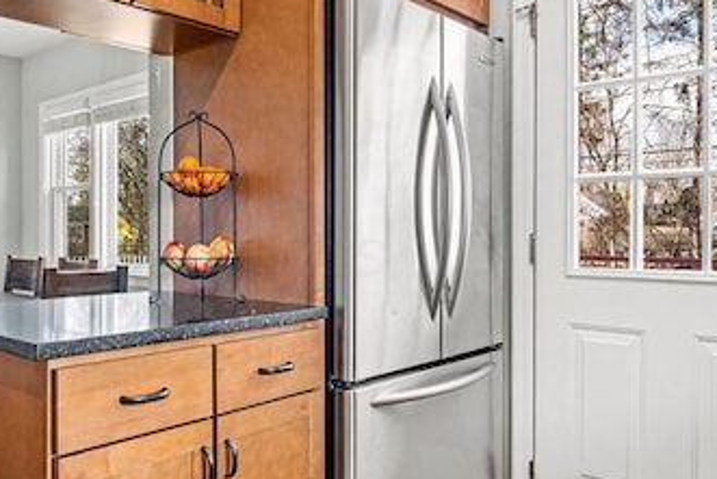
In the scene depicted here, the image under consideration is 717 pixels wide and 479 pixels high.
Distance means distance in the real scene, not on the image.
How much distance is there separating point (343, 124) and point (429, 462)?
108 centimetres

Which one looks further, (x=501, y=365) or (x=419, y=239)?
(x=501, y=365)

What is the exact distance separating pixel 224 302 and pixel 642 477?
151 centimetres

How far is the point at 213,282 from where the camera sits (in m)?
2.13

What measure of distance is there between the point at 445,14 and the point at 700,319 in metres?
1.29

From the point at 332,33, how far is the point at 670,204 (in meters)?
1.24

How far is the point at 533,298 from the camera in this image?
2641 millimetres

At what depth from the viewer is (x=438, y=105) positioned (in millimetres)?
2233

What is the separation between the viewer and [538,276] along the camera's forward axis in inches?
104

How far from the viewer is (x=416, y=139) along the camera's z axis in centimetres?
215

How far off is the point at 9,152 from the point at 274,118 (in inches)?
164

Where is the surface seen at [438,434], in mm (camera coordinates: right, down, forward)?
(242, 618, 2237)

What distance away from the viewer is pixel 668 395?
2.38 meters

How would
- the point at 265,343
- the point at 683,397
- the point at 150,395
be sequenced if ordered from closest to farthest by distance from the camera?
1. the point at 150,395
2. the point at 265,343
3. the point at 683,397

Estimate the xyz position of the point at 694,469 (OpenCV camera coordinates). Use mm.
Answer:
(1027, 720, 2340)

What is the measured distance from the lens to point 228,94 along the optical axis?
2099 mm

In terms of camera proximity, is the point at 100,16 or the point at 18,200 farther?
the point at 18,200

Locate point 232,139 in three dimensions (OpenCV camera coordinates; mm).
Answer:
(-391, -307, 2087)

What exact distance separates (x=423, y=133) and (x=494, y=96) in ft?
1.68

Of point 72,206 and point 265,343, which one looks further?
point 72,206

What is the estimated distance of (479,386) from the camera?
2.47 m

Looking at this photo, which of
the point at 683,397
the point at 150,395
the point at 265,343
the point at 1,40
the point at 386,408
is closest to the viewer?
the point at 150,395

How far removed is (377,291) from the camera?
1990mm
